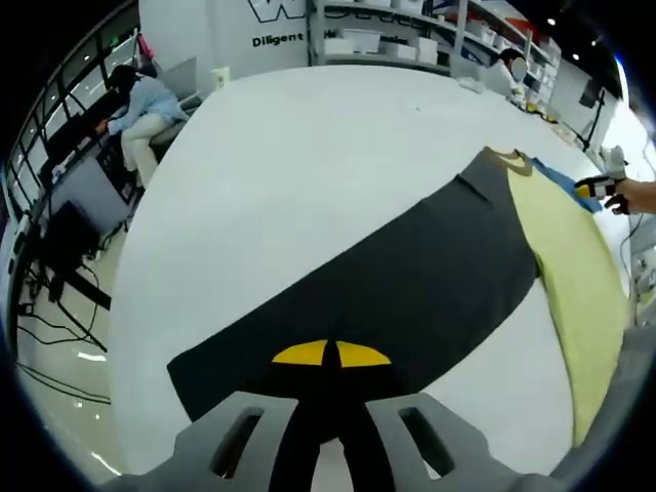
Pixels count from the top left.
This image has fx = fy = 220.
The z-distance from the camera to the surface at 439,193 is 20.6 centimeters.
The depth at the surface at 265,228 is 18.2 centimeters.
The estimated depth of the surface at 171,221 from the camera is 19.0 centimeters.
Measured from the camera, the farther of the surface at 285,362 and the surface at 377,316 is the surface at 377,316.
From the viewpoint of this photo, the surface at 452,315 is 13.6 centimeters away.
The camera sees the surface at 414,360 at a depth of 12.0 centimeters.
Taking depth into account, the surface at 414,360 and the surface at 452,315 are 4.4 centimeters apart.
